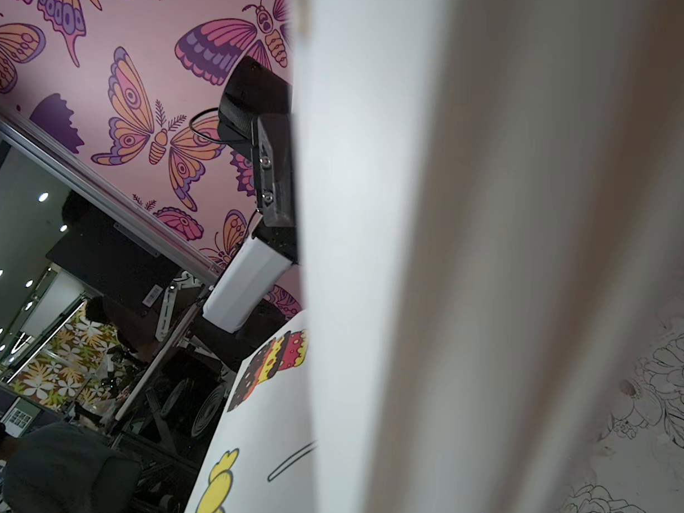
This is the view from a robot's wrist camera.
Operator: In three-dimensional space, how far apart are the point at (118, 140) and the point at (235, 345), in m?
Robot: Roughly 0.457 m
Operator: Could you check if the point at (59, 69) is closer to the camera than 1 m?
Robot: Yes
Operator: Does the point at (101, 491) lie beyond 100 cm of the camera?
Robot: Yes
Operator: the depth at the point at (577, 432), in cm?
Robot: Roughly 7.0 cm
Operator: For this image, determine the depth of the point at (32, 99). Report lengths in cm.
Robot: Roughly 69.1 cm
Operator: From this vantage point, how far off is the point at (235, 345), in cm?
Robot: Roughly 52.8 cm
